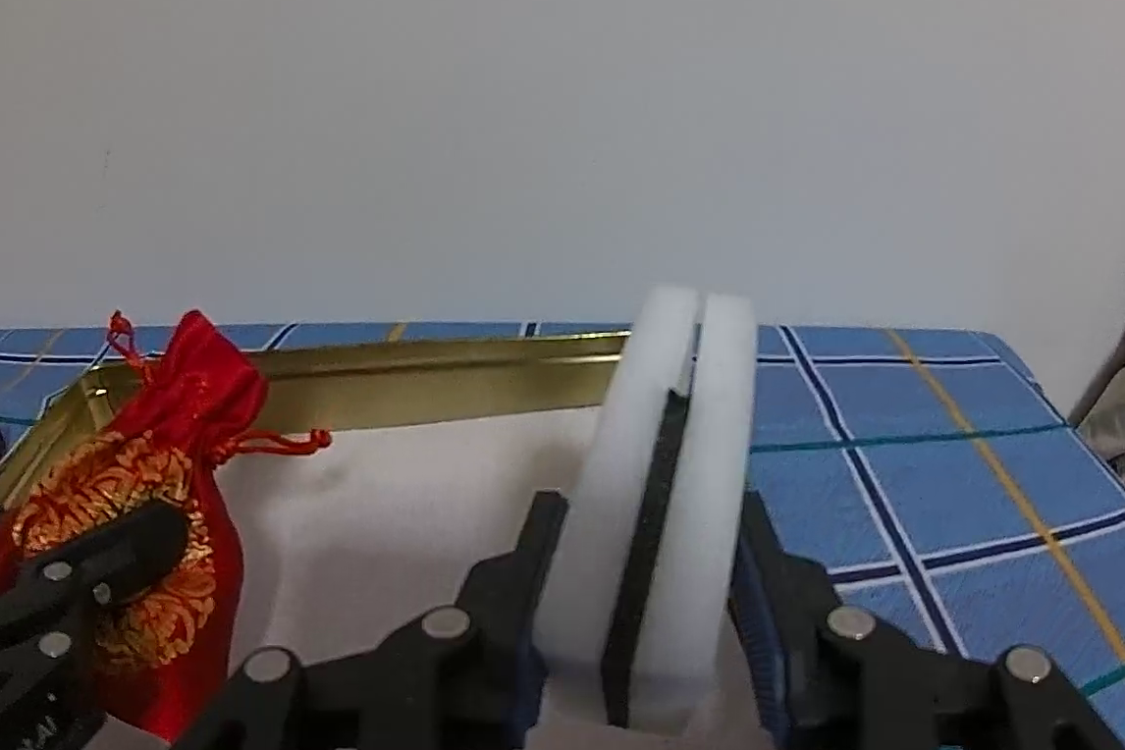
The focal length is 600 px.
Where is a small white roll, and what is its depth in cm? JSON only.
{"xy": [682, 623], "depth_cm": 8.3}
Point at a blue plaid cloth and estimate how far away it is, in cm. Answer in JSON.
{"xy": [900, 455], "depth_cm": 26.9}
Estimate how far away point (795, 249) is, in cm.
36.1
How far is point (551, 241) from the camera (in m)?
0.342
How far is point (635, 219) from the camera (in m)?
0.341
